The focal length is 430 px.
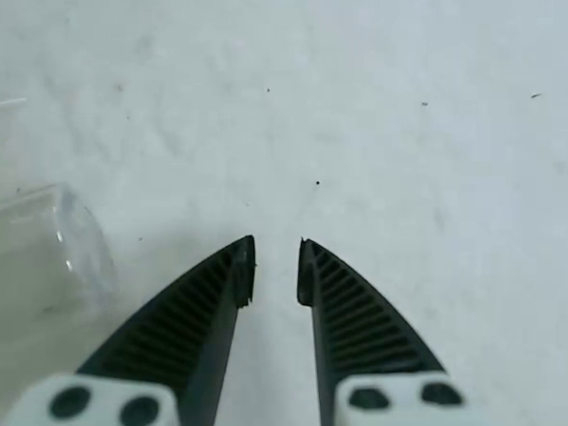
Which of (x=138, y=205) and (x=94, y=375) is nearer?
(x=94, y=375)

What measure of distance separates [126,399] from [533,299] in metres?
0.15

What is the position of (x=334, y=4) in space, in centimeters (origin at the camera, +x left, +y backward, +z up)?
(-2.1, -17.3, 8.4)

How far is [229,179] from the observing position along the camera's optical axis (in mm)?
156

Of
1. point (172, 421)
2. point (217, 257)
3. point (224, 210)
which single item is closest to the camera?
point (172, 421)

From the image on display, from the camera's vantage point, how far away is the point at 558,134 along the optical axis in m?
0.17

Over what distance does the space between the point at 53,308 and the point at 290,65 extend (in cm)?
12.0

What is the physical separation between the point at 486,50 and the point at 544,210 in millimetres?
69

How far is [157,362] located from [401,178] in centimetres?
11.2

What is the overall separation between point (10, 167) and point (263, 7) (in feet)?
0.36

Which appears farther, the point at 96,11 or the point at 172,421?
the point at 96,11

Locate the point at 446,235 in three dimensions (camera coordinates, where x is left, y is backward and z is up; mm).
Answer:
(-61, -161, -9)

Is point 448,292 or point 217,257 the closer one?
point 217,257

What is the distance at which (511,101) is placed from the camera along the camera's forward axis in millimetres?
174

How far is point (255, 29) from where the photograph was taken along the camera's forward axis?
6.60 inches

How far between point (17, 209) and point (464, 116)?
16.8cm

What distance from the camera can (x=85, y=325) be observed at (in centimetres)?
14.2

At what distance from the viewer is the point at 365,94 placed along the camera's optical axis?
6.61 inches

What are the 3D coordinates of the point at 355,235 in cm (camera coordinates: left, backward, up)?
(-2.6, -15.7, -0.8)

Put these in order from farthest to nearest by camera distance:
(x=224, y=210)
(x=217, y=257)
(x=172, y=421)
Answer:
1. (x=224, y=210)
2. (x=217, y=257)
3. (x=172, y=421)

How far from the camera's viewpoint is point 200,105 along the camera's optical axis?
0.524 ft

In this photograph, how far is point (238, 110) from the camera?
16.1 cm

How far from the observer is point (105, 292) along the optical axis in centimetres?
14.4
